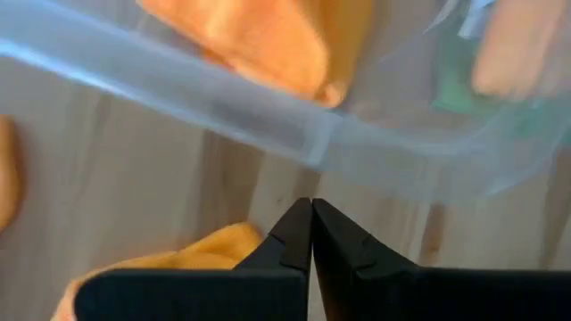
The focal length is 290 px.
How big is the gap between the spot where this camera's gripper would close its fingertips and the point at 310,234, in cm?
3.1

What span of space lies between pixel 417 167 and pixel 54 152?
25.0cm

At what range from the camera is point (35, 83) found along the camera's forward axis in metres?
0.183

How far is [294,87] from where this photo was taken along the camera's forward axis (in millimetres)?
155

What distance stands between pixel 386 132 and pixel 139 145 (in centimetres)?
17.2

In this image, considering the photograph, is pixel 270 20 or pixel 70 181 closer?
pixel 270 20

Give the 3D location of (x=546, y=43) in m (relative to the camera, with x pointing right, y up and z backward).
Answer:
(0.156, 0.072, -0.173)

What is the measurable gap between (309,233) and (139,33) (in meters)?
0.183

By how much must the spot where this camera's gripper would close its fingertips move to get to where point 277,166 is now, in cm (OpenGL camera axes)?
(-1.7, 1.7, -9.3)

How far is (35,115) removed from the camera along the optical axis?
7.22 inches

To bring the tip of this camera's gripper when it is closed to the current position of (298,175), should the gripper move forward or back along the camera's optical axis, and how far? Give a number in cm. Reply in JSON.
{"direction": "forward", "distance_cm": 9.5}

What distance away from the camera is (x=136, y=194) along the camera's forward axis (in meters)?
0.192

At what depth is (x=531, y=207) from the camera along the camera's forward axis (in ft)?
0.741

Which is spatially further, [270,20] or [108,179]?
[108,179]

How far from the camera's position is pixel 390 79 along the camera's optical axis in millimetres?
209

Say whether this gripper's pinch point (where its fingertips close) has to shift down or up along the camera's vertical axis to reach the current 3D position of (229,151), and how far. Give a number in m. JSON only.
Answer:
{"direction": "up", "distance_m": 0.027}

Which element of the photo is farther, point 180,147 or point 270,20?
point 180,147

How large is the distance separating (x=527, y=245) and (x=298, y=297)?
10.78 inches

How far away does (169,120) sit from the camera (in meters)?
0.193

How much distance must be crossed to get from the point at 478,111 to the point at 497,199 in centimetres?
7.0

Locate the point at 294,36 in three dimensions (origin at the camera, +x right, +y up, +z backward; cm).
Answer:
(0.4, 6.5, -14.8)

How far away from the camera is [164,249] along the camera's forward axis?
0.196 metres

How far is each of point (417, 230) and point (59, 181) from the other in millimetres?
252

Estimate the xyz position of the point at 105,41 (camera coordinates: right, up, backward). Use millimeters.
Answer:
(-118, 79, -186)

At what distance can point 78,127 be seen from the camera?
187 millimetres
